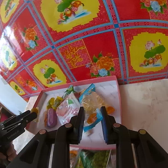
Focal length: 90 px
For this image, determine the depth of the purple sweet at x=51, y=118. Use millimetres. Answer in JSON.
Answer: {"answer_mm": 213}
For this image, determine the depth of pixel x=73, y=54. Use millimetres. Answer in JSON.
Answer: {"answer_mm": 192}
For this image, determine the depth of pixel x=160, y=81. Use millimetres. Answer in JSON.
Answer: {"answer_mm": 167}
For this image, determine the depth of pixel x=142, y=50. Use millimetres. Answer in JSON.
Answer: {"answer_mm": 142}
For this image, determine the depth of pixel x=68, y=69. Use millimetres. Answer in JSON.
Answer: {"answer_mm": 226}
